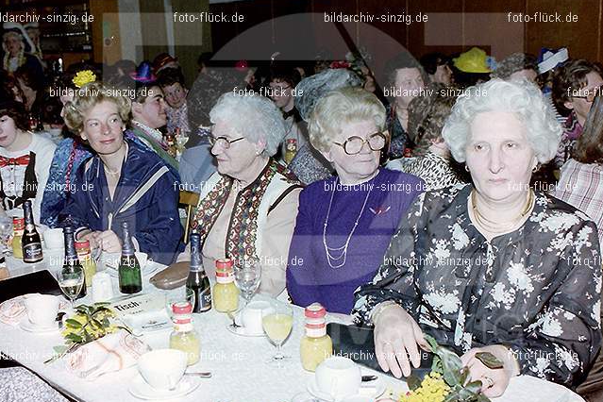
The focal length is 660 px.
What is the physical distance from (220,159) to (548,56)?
4.30 m

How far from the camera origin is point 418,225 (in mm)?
2106

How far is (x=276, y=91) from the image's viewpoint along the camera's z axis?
568 centimetres

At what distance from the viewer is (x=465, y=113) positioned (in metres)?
2.01

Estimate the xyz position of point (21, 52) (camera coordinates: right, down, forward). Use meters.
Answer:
(-4.58, -2.43, 10.92)

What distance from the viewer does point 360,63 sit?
275 inches

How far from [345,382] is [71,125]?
2.17 metres

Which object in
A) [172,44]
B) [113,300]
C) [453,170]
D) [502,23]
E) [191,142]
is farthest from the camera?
[172,44]

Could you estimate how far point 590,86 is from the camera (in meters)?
4.35

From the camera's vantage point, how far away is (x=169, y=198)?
3.18 m

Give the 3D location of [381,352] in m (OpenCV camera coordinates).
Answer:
(0.21, 0.39, 1.71)

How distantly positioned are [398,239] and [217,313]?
0.62 metres

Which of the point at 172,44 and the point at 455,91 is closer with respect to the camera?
the point at 455,91

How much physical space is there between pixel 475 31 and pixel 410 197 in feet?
15.7

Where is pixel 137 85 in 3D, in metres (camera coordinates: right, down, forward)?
(-1.38, -0.97, 5.61)

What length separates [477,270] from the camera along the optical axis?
1.94 meters

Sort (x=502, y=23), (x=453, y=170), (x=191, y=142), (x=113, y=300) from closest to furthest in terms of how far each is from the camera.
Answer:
1. (x=113, y=300)
2. (x=453, y=170)
3. (x=191, y=142)
4. (x=502, y=23)

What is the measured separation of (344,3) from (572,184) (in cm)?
542

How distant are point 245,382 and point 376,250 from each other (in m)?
0.99

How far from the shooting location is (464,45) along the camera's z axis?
22.7 ft

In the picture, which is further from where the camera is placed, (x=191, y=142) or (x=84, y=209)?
(x=191, y=142)

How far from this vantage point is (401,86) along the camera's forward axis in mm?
5227

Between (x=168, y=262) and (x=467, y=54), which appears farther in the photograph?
(x=467, y=54)
